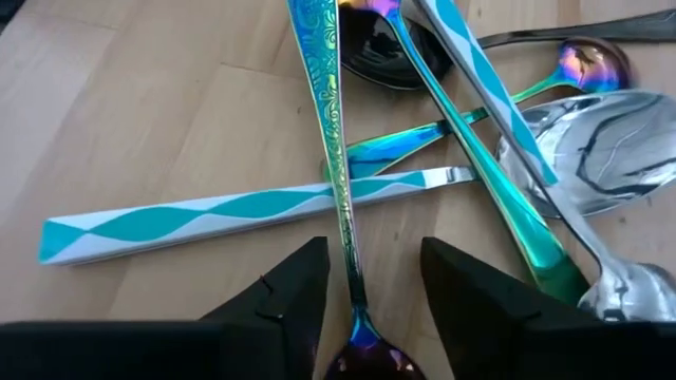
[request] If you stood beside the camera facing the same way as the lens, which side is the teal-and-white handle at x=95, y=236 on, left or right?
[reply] left
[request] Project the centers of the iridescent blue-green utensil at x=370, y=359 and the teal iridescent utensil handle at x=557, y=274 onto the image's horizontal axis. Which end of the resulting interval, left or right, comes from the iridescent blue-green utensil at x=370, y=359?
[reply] left
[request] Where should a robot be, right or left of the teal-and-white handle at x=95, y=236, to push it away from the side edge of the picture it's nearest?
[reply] left
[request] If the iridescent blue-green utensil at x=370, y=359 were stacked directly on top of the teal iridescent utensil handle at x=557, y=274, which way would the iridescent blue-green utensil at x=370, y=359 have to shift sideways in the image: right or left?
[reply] right
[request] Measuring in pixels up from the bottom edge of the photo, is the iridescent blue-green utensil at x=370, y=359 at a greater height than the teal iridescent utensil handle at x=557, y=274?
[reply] no
